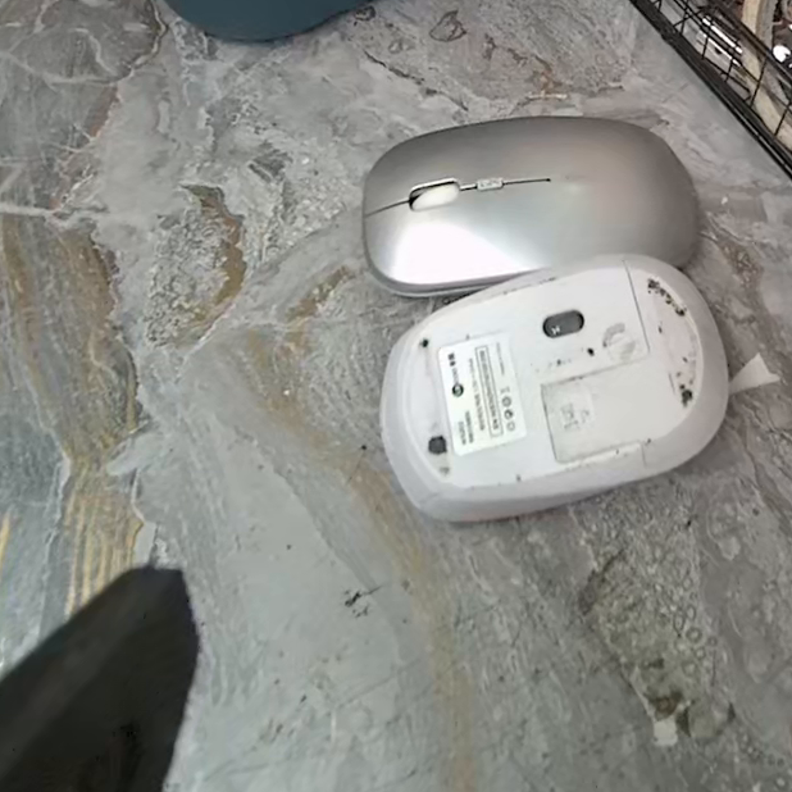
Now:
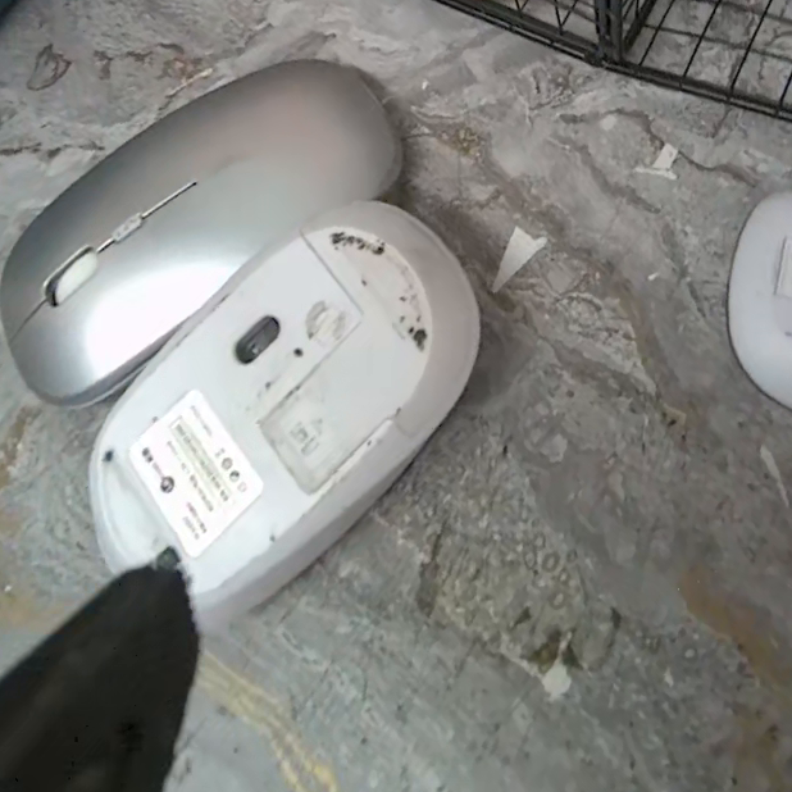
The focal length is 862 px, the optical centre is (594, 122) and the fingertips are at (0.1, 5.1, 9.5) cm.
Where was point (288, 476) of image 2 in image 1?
[548, 439]
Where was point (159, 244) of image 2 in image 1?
[506, 208]
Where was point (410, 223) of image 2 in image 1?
[701, 305]
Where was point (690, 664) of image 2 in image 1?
[778, 791]
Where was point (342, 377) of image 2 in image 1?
[616, 390]
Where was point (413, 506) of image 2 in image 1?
[602, 521]
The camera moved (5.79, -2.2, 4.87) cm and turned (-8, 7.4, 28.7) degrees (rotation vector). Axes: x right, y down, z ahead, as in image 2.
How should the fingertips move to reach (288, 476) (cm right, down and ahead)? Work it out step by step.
In image 1: (548, 439)
Lens distortion: small
With the camera's turn undone = (548, 439) rotated by (8, -7.4, -28.7) degrees = (568, 324)
Parallax in x = 568 − 288 = 280 px
Pixels from centre = 568 − 594 = -26 px
Depth = (focal length × move right − pixels from centre × move ahead) ÷ parallax = (862 × 5.79 − (-26) × 4.87) ÷ 280 = (4990.98 − (-126.62)) ÷ 280 = 5117.6 ÷ 280 = 18.3 cm
Right of the camera ≈ -6.5 cm
Down from the camera ≈ 7.0 cm
From the fingertips = (right, down, depth) − fingertips = (-6.5, 7.0, 18.3) − (0.1, 5.1, 9.5) = (-6.6, 1.9, 8.8) cm
Between the fingers? no
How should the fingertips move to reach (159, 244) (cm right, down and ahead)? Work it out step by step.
In image 1: (506, 208)
Lens distortion: small
With the camera's turn undone = (506, 208) rotated by (8, -7.4, -28.7) degrees = (420, 152)
Parallax in x = 420 − 159 = 261 px
Pixels from centre = 420 − 594 = -174 px
Depth = (focal length × move right − pixels from centre × move ahead) ÷ parallax = (862 × 5.79 − (-174) × 4.87) ÷ 261 = (4990.98 − (-847.38)) ÷ 261 = 5838.36 ÷ 261 = 22.4 cm
Right of the camera ≈ -11.3 cm
Down from the camera ≈ 3.0 cm
From the fingertips = (right, down, depth) − fingertips = (-11.3, 3.0, 22.4) − (0.1, 5.1, 9.5) = (-11.4, -2.1, 12.9) cm
Between the fingers? no
